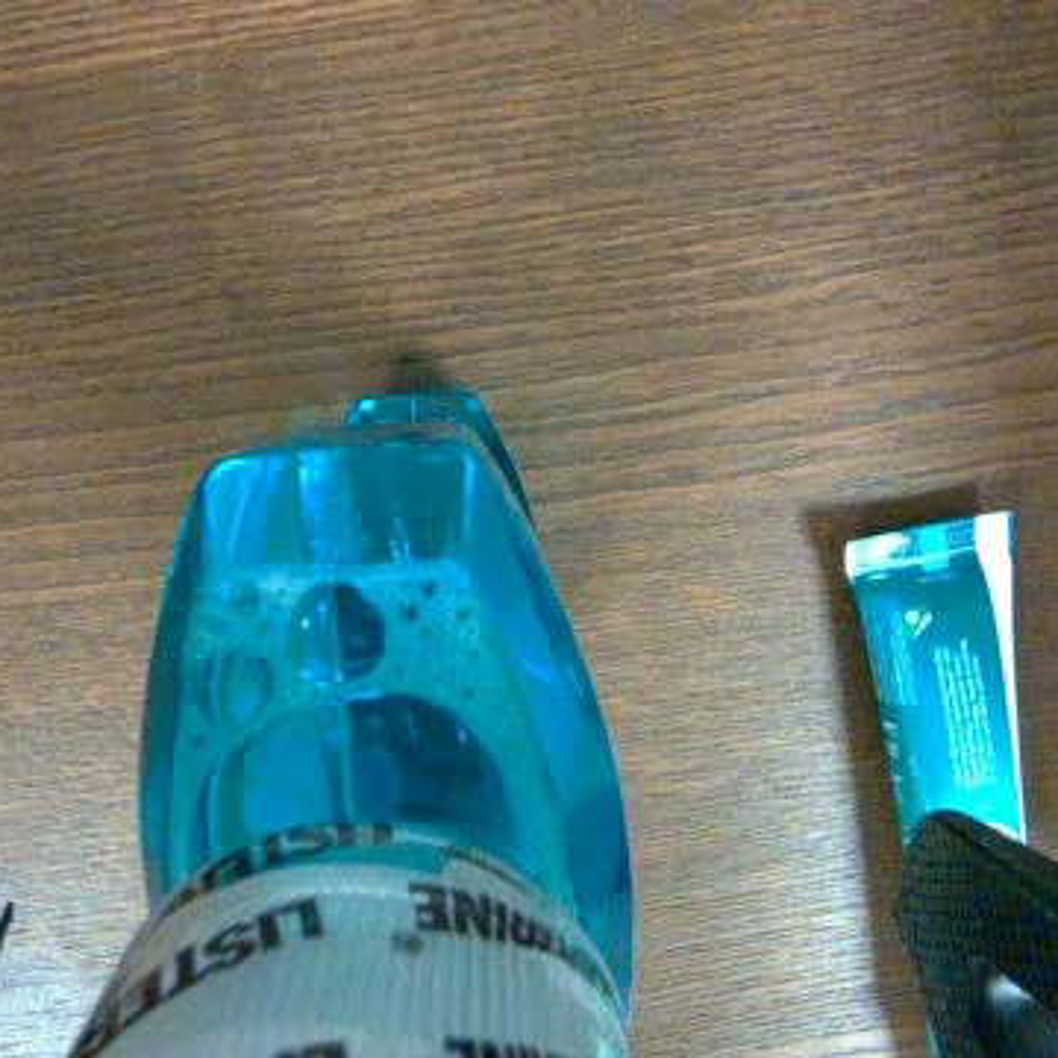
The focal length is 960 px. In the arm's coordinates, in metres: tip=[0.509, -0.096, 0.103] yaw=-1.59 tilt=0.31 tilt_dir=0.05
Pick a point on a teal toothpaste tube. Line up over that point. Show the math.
Teal toothpaste tube: pixel (930, 574)
Where the gripper would land: (465, 616)
Gap right in the picture ≈ 0.094 m
Gap up in the picture ≈ 0.012 m
Picture right, in the arm's axes = (cos(yaw), sin(yaw)) = (cos(-1.59), sin(-1.59)) = (-0.019, -1.000)
Picture up, in the arm's axes = (-sin(yaw), cos(yaw)) = (1.000, -0.019)
Move = gap right * picture right + gap up * picture up = 0.094 * (-0.019, -1.000) + 0.012 * (1.000, -0.019) = (0.010, -0.094) m
Goal = tip + move = (0.509, -0.096) + (0.010, -0.094) = (0.519, -0.190) m
Distance to move = sqrt(0.010^2 + (-0.094)^2) = 0.095 m
Lined up already (within 0.02 m)? 0.095 >= 0.02, so no
